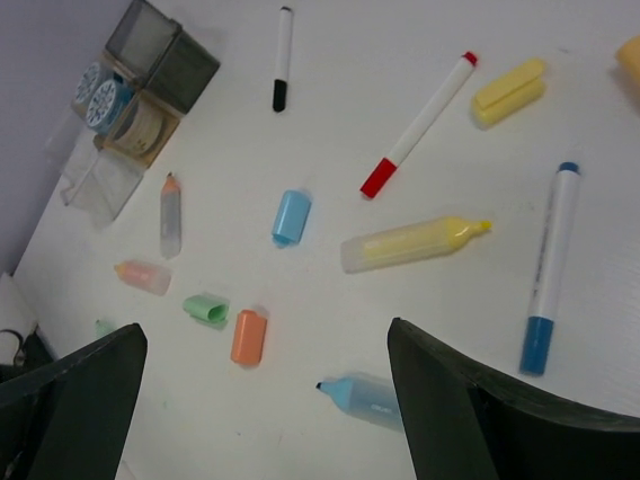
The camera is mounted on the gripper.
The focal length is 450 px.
- the yellow marker @ <518, 87> from gripper fingertips: 0.241 m
- measured fingertip distance to the blue marker @ <566, 186>: 0.208 m
